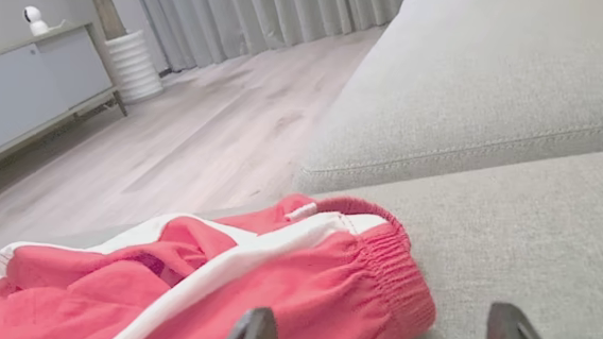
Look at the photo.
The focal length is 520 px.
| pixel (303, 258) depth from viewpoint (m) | 0.21 |
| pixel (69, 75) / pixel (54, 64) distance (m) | 0.09 |
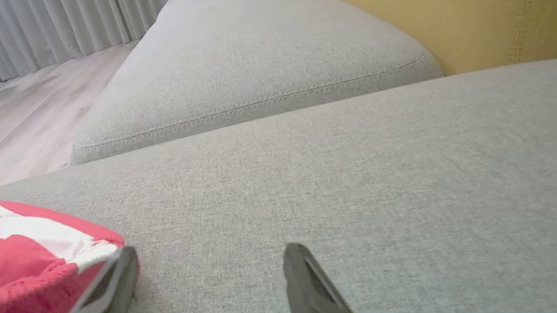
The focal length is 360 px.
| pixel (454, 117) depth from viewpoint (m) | 0.28 |
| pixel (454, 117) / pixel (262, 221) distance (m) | 0.16 |
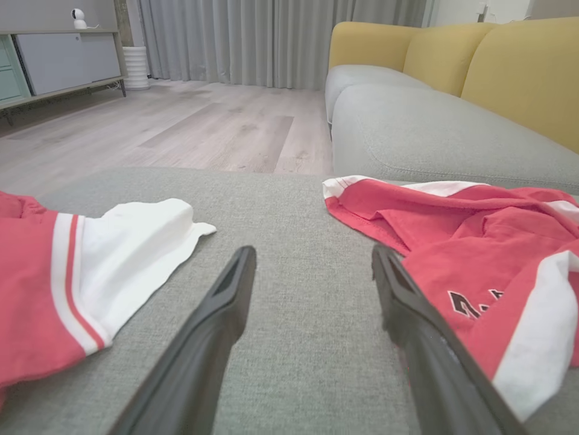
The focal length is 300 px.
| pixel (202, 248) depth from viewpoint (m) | 0.24 |
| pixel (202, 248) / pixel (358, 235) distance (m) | 0.13 |
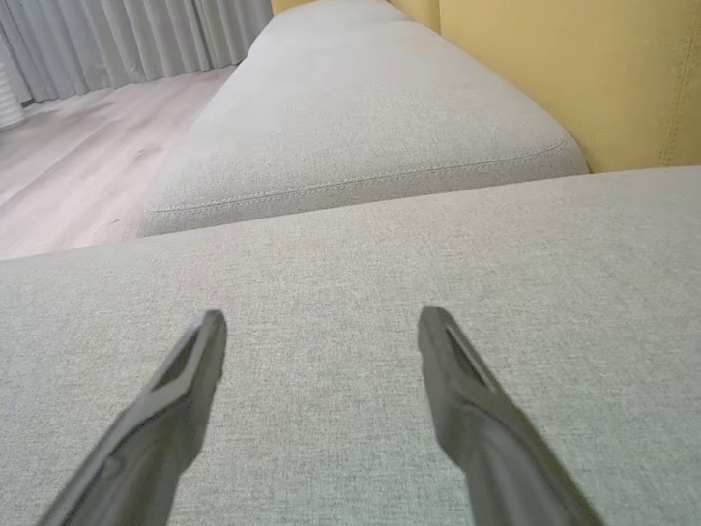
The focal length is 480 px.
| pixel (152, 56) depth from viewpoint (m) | 3.40 |
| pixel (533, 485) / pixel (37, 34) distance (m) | 4.28 |
